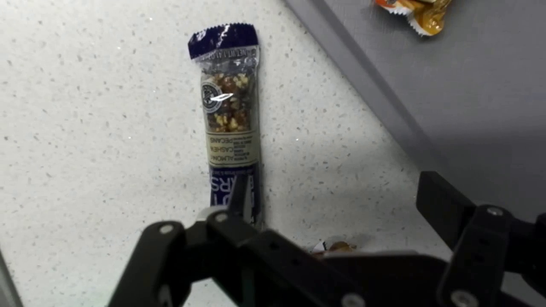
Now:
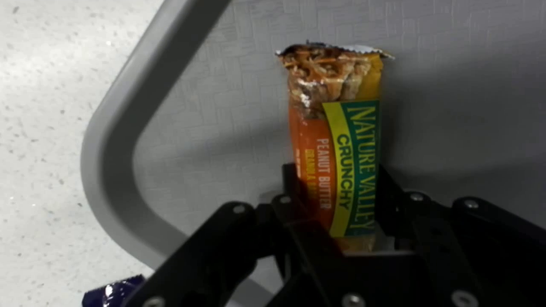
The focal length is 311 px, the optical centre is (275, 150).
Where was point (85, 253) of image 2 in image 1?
out of view
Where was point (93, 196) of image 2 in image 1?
out of view
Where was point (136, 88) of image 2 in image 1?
out of view
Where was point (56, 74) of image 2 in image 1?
out of view
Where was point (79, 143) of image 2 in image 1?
out of view
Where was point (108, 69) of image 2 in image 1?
out of view
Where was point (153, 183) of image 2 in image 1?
out of view
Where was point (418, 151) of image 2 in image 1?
out of view
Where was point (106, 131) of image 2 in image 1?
out of view
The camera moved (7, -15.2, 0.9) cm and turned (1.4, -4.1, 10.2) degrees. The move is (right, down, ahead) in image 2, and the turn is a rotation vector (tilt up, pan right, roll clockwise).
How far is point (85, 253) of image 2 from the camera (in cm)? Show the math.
Same point in image 1: out of view, so can't triangulate
Depth by eye ≈ 19.4 cm
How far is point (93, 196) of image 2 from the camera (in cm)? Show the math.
Same point in image 1: out of view, so can't triangulate
Depth by eye ≈ 16.4 cm
